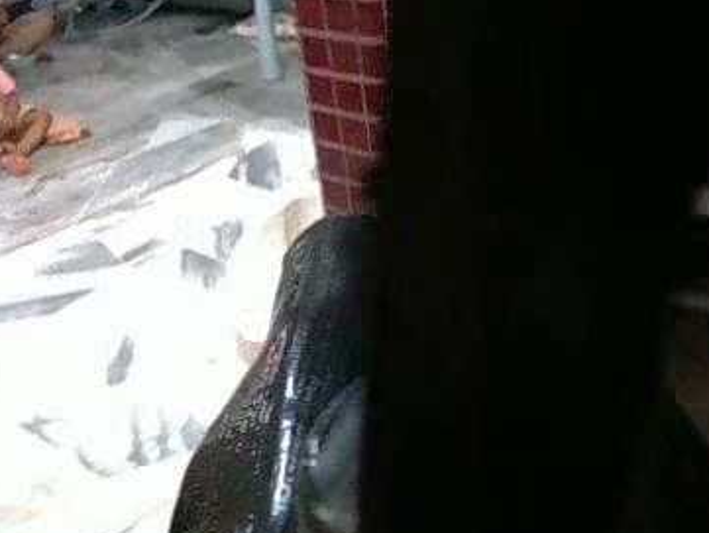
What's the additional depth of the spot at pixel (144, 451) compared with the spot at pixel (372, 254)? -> 1245 millimeters
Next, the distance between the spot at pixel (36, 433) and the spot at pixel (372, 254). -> 1446 millimeters
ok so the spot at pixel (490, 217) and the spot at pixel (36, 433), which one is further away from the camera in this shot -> the spot at pixel (36, 433)
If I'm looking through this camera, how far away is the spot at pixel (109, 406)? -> 1417 millimeters
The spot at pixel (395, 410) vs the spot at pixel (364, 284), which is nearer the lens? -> the spot at pixel (395, 410)
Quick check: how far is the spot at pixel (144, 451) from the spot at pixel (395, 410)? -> 1324 millimeters
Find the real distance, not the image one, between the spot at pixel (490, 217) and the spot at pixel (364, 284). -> 29 millimeters
